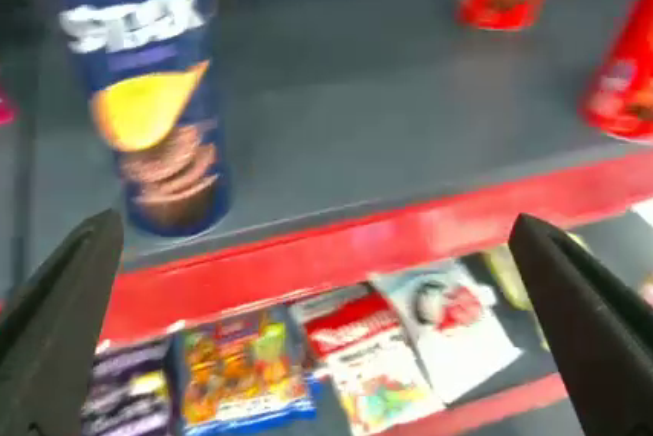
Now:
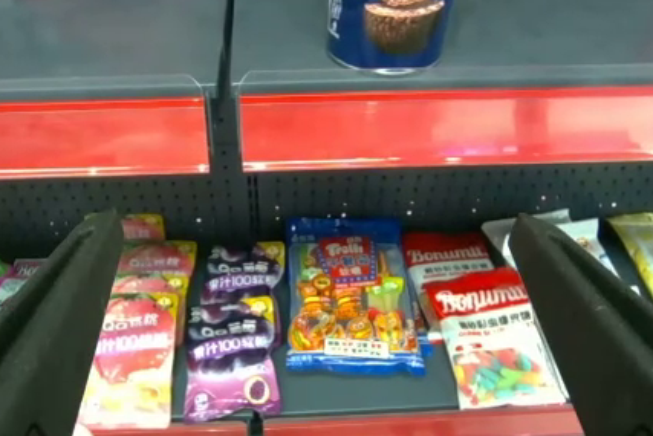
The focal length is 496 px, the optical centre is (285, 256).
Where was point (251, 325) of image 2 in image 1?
[143, 405]
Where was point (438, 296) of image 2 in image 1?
[316, 335]
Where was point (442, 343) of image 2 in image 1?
[328, 379]
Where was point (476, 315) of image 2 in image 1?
[354, 347]
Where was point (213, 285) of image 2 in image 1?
[99, 371]
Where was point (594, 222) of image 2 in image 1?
hidden
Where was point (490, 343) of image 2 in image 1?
[369, 371]
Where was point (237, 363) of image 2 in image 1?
out of view
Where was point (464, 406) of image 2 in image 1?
[357, 435]
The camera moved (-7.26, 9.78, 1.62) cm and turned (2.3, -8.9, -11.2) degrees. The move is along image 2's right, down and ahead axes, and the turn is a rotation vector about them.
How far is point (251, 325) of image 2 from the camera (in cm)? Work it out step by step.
Same point in image 1: (143, 405)
Lens distortion: small
Corrected for the turn = (143, 405) rotated by (-2.3, 8.9, 11.2) degrees = (195, 399)
Shift in y = 399 - 325 = 74 px
Pixels from centre = 399 - 256 = 143 px
Depth = (focal length · move down - pixels from centre · move ahead) / shift = (496 · 9.78 - 143 · 1.62) / 74 = (4850.88 - 231.66) / 74 = 4619.22 / 74 = 62.4 cm
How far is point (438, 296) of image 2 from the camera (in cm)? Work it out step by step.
Same point in image 1: (316, 335)
Lens distortion: small
Corrected for the turn = (316, 335) rotated by (-2.3, 8.9, 11.2) degrees = (376, 370)
Shift in y = 370 - 296 = 74 px
Pixels from centre = 370 - 256 = 114 px
Depth = (focal length · move down - pixels from centre · move ahead) / shift = (496 · 9.78 - 114 · 1.62) / 74 = (4850.88 - 184.68) / 74 = 4666.2 / 74 = 63.1 cm
